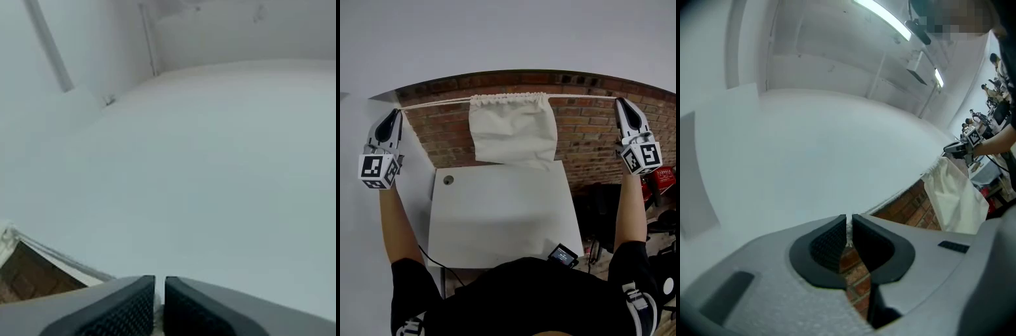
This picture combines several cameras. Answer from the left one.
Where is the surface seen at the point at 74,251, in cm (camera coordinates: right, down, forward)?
(-18.5, 16.2, 33.0)

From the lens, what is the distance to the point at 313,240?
0.771ft

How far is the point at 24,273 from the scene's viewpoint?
1.570 feet

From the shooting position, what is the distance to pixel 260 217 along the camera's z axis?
0.296 metres

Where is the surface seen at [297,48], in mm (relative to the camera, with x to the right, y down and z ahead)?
(964, -913, 1182)

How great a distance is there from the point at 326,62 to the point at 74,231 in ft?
5.648

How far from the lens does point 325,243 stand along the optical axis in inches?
8.89

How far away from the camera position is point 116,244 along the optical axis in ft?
1.065

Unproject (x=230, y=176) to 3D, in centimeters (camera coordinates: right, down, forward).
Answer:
(13.2, 1.8, 39.5)

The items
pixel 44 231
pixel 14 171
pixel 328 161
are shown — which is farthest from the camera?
pixel 14 171

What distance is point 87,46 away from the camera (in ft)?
3.481

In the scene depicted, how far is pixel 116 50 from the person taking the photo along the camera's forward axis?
1282 mm

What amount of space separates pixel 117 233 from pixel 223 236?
0.644 ft

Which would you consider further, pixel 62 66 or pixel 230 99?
pixel 62 66

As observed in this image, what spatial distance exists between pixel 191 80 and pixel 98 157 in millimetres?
876

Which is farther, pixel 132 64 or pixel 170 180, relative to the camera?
pixel 132 64

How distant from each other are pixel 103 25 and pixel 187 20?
694 mm

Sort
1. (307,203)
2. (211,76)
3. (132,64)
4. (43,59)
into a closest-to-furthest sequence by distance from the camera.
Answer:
1. (307,203)
2. (43,59)
3. (211,76)
4. (132,64)

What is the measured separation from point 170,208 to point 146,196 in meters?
0.071

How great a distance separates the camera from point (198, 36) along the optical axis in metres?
1.447

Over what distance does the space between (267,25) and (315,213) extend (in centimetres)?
154.6

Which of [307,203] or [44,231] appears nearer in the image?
[307,203]

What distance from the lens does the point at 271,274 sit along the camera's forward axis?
0.713ft
